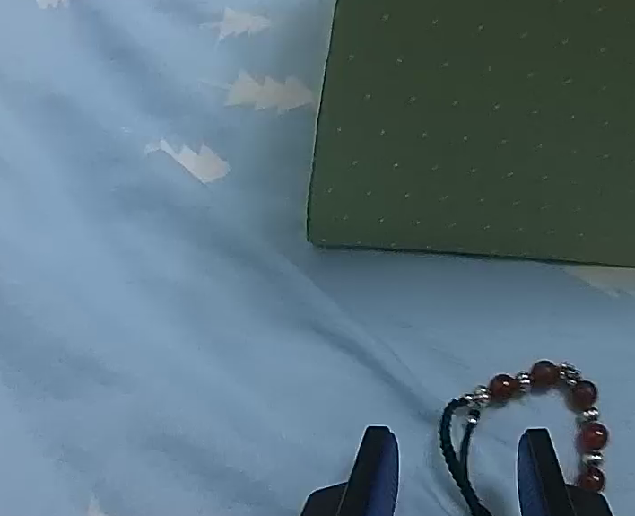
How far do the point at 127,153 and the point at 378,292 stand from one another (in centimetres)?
10.5

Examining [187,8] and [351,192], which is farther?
[187,8]

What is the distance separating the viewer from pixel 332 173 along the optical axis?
141 mm

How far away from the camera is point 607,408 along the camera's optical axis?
0.135 metres

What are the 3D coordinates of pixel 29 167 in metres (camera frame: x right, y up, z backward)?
(-0.110, 0.034, -0.185)

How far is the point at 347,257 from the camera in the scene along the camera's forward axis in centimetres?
16.4

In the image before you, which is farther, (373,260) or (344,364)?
(373,260)

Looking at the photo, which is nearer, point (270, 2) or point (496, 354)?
point (496, 354)

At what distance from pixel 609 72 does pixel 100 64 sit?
0.677 ft

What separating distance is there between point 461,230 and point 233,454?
0.088 m

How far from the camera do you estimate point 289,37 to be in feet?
0.788

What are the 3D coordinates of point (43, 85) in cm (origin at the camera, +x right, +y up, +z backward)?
(-12.6, 7.6, -21.7)

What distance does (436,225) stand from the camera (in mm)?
156

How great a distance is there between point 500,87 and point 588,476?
0.331ft

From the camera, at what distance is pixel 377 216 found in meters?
0.154

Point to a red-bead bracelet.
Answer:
(543, 415)

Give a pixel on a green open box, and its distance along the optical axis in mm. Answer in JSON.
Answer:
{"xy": [605, 92], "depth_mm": 116}

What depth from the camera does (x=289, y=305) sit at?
0.154m

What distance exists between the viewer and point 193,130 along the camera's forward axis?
19.8 centimetres
